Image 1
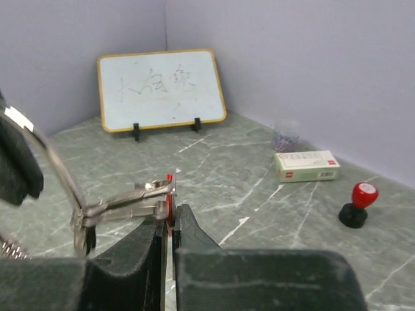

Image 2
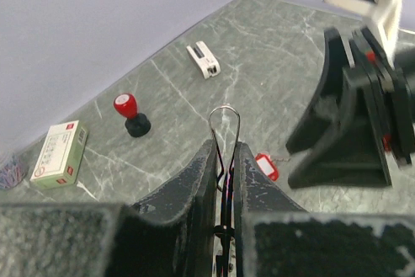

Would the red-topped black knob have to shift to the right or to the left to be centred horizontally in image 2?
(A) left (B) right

B

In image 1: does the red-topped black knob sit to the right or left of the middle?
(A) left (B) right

B

